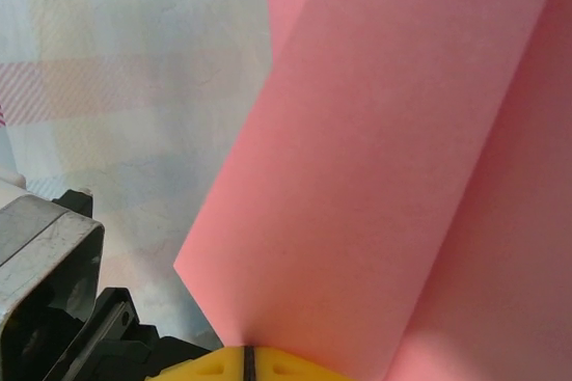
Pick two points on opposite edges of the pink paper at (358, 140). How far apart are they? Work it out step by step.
Actual span ~ 4.1 cm
Edges: (259, 97), (464, 186)
Span in the image = sqrt((464 - 259)**2 + (186 - 97)**2) = 223 px
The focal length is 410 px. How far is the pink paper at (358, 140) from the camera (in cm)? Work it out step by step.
Distance = focal length * actual span / span in the image = 410 * 4.1 / 223 = 7.5 cm
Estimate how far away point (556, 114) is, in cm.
6.2
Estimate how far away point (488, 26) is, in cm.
6.2
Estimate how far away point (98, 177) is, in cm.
26.4
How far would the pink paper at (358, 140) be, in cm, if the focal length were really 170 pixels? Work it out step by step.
Distance = focal length * actual span / span in the image = 170 * 4.1 / 223 = 3.1 cm
